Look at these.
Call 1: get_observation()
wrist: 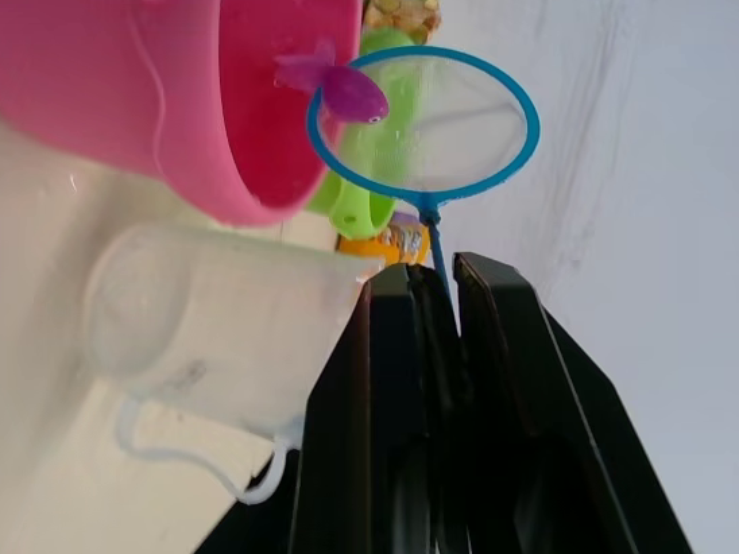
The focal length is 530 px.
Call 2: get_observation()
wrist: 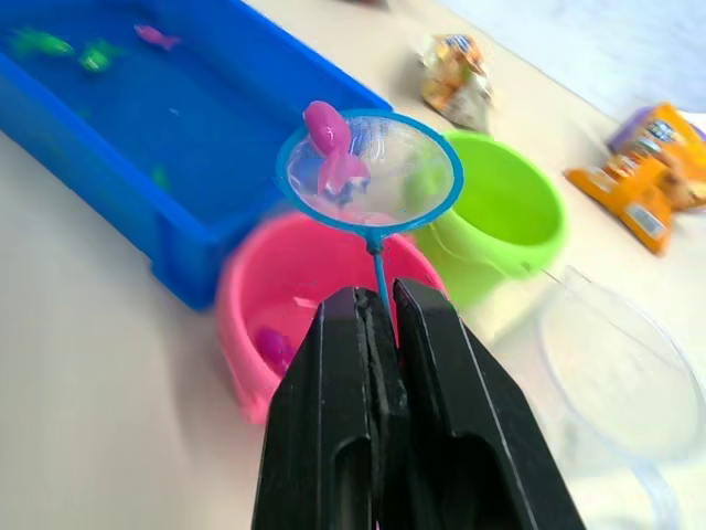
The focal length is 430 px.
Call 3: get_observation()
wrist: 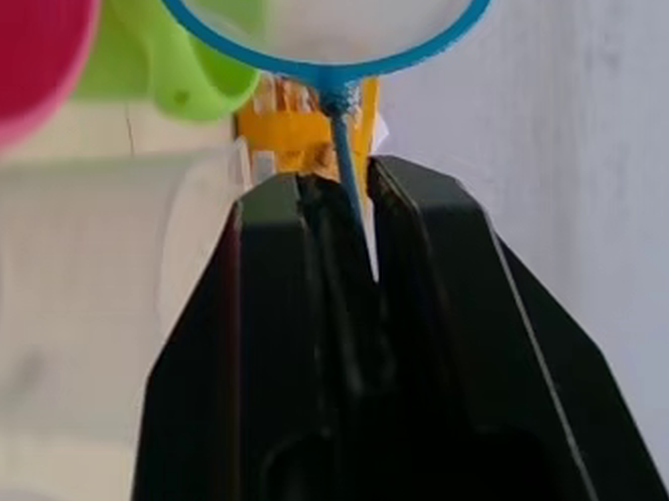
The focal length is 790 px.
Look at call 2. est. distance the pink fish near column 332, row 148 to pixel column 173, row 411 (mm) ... 177
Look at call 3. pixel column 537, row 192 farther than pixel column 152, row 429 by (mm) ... 733
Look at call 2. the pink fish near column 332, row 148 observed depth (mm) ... 179
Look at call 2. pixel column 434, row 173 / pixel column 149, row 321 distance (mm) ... 200
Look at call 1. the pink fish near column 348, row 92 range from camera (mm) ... 177
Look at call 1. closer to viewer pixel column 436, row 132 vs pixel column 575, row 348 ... pixel column 575, row 348
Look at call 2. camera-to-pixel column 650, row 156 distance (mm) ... 500
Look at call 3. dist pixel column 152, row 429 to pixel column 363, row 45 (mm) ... 120
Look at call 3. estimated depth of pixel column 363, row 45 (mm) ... 166
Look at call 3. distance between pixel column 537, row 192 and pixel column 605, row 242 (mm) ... 82
